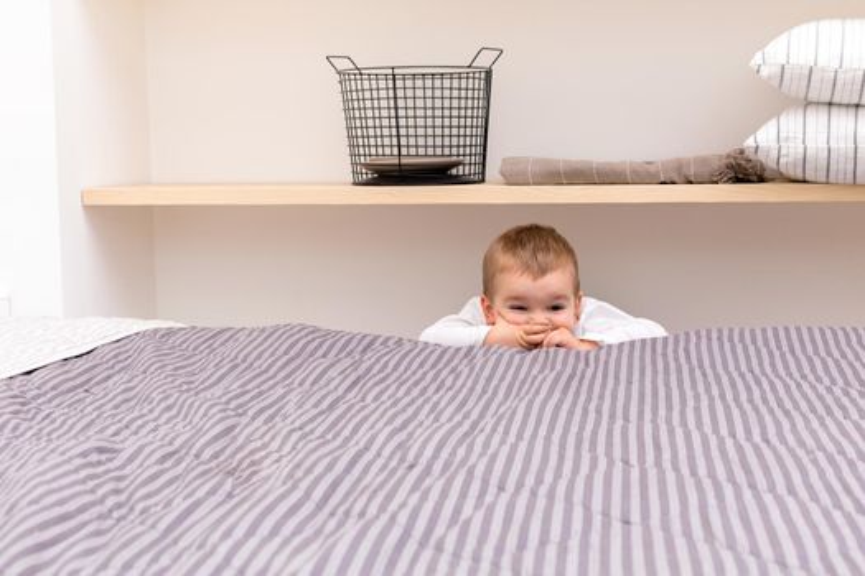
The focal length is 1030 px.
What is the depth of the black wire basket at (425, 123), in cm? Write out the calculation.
Endpoints: (326, 56), (502, 55)
Real size ≈ 34.5 cm
Size in the image = √((502 - 326)² + (56 - 55)²) = 176 px
Depth = focal length × real size / size in the image = 1030 × 34.5 / 176 = 201.9 cm
